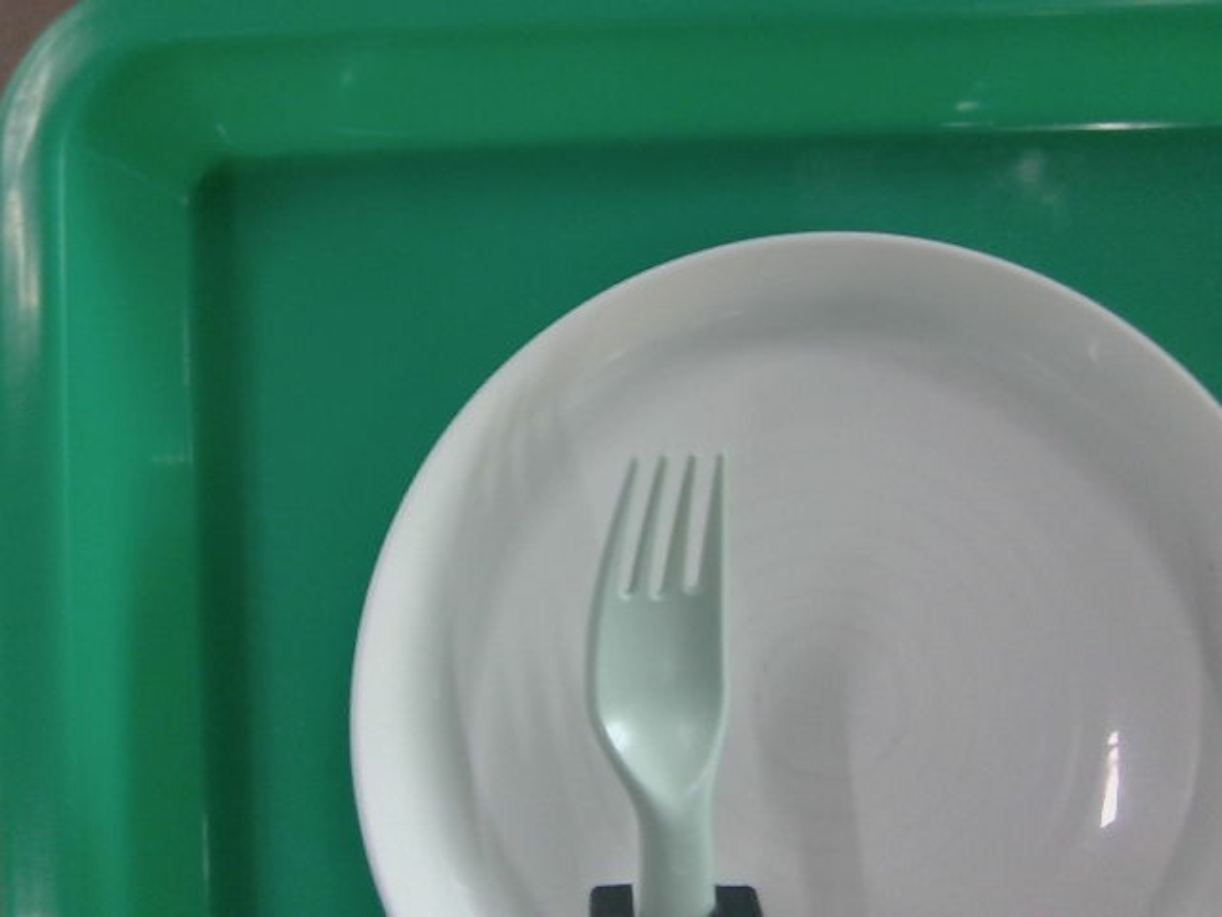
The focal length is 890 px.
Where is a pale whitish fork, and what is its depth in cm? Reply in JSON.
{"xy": [655, 667], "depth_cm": 16.7}
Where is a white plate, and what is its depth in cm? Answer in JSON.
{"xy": [974, 581], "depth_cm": 18.3}
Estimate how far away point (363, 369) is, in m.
0.190
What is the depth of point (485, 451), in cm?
18.1
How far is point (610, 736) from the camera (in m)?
0.163
